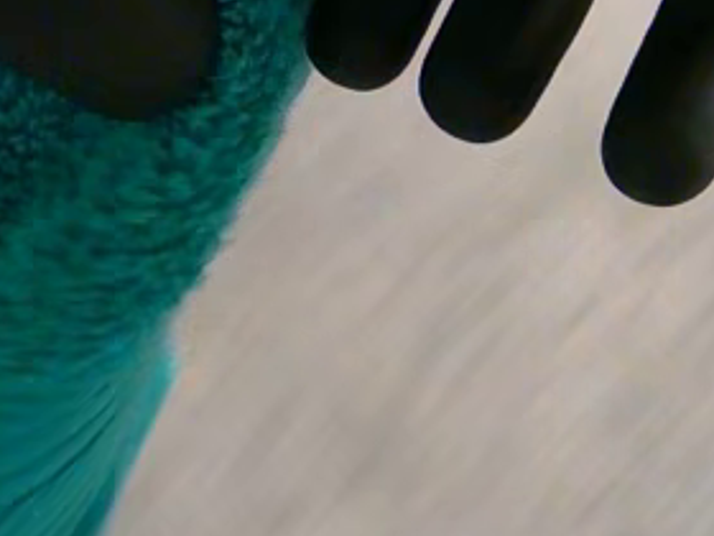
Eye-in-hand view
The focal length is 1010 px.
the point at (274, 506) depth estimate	53.1cm
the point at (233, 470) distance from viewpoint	52.9cm
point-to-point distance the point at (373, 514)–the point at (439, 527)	3.6cm
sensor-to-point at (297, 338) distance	53.8cm
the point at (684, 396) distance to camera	56.0cm
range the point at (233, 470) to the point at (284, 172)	15.8cm
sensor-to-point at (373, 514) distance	53.7cm
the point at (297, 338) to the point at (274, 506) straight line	8.6cm
